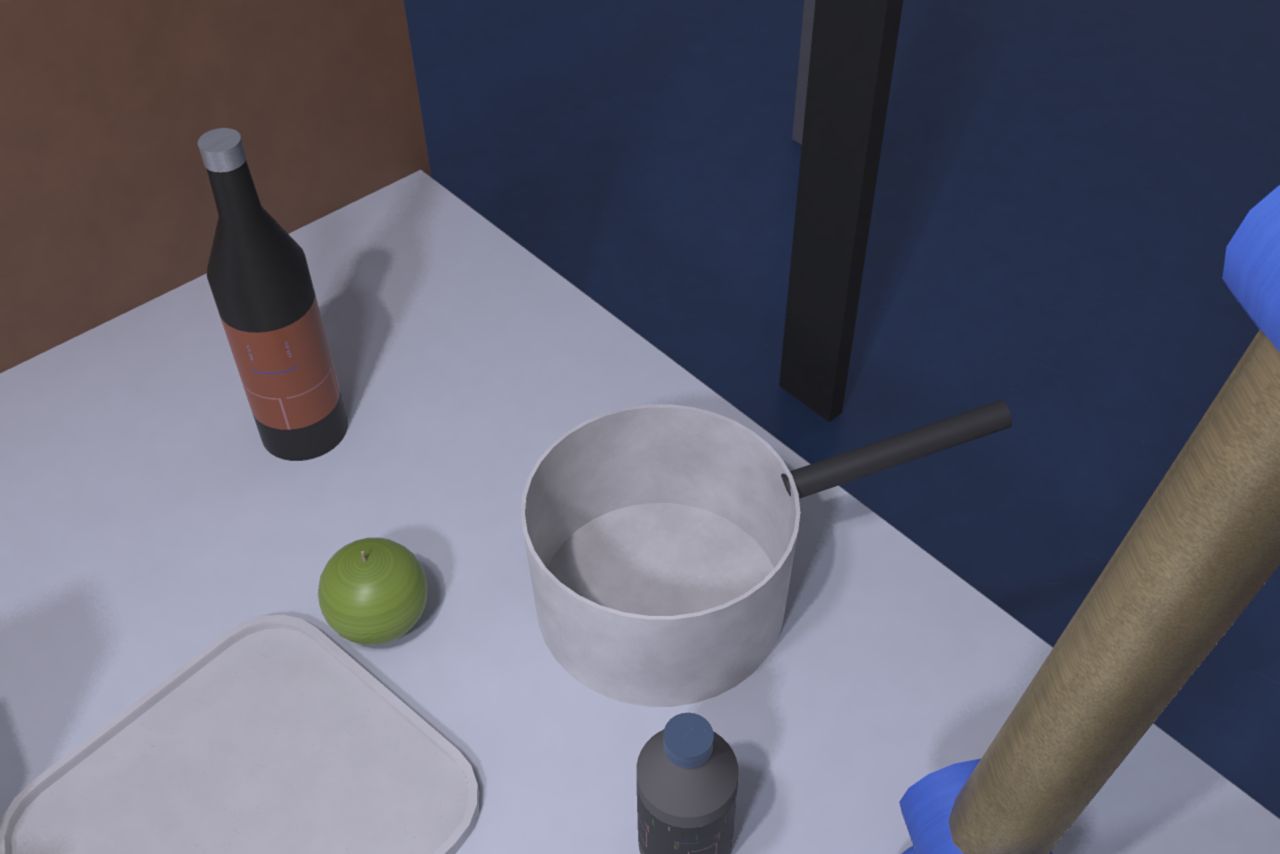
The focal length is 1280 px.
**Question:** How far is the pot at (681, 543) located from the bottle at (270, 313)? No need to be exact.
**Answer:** 37 cm.

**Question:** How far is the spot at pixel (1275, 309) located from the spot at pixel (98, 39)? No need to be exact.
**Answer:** 96 cm.

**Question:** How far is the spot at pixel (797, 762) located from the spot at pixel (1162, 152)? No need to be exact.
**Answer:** 242 cm.

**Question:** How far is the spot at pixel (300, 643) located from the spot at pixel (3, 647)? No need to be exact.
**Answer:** 23 cm.

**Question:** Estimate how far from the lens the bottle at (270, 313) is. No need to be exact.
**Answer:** 99 cm.

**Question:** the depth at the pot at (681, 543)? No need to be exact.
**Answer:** 103 cm.

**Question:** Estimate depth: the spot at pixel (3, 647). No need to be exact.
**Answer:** 98 cm.

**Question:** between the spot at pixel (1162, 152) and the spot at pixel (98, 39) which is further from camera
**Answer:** The spot at pixel (1162, 152).

